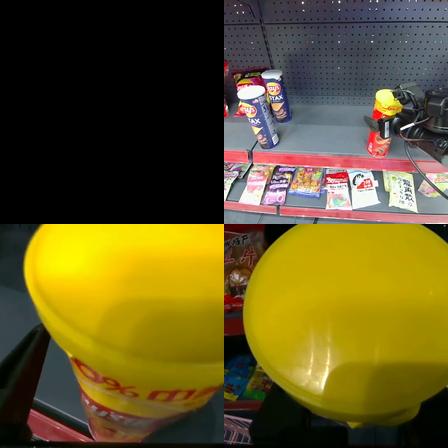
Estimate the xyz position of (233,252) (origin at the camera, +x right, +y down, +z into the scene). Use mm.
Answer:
(-252, -205, 499)

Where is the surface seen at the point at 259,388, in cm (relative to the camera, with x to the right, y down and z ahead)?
(-29.8, 20.7, 78.8)

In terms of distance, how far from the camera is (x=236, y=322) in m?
0.479

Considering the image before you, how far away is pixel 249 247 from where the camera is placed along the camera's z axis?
1.643ft

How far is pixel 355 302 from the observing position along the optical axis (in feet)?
0.207

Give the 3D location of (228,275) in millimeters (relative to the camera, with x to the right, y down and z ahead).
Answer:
(-260, -146, 488)

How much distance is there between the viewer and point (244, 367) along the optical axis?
34.76 inches

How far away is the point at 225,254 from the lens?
509 mm

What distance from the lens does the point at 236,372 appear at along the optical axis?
0.867m

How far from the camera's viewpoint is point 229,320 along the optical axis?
0.481 metres

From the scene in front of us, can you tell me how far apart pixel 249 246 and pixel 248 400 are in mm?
565

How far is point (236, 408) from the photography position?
0.796m

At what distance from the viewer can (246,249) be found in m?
0.500
